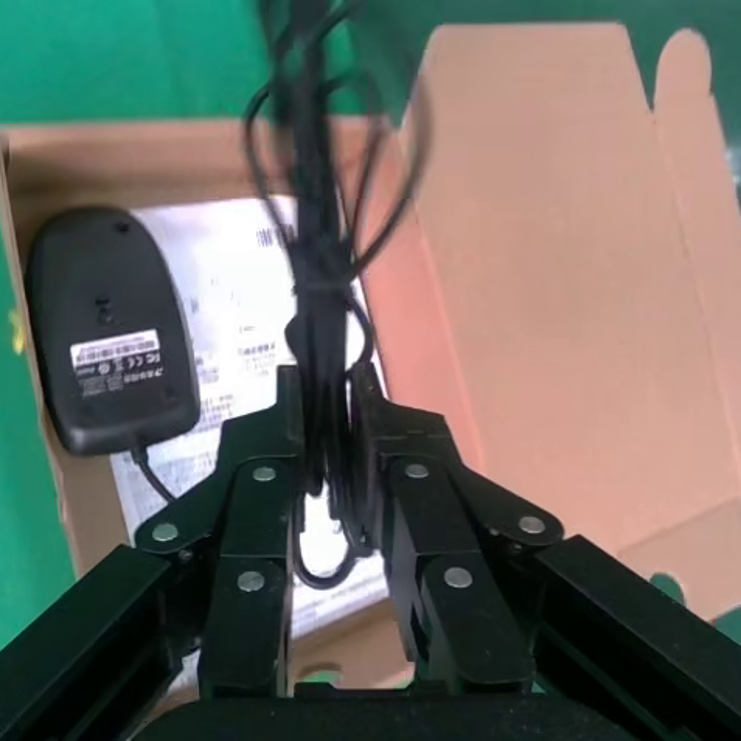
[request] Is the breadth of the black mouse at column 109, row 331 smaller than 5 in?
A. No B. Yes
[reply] B
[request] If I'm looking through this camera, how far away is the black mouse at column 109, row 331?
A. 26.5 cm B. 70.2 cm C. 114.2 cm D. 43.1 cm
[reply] A
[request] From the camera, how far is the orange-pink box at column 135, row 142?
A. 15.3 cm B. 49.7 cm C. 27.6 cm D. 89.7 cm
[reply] C
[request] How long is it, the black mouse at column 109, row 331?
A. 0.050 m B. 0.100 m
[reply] B
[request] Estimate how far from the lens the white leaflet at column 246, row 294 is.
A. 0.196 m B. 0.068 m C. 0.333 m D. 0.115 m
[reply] C
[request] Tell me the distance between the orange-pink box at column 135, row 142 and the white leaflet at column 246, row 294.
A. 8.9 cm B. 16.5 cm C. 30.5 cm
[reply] A
